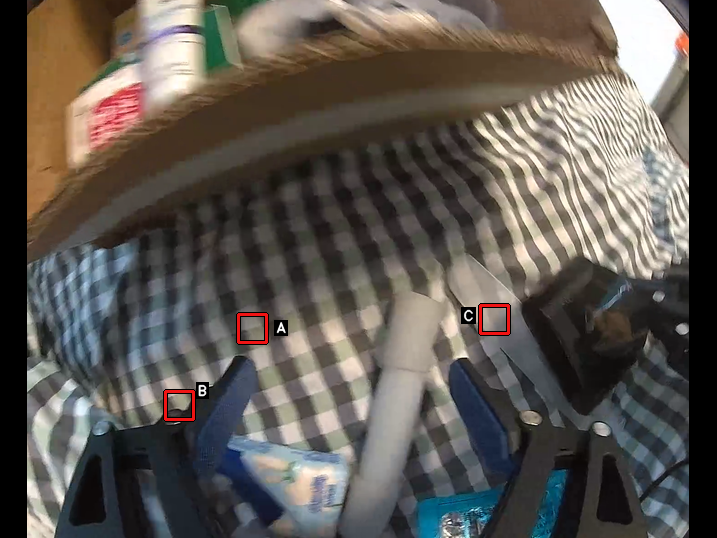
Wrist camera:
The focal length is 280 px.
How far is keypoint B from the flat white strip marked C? About 0.189 meters apart.
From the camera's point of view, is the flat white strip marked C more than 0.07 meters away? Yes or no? yes
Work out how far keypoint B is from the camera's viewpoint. Depth: 0.122 meters.
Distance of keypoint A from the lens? About 0.142 meters.
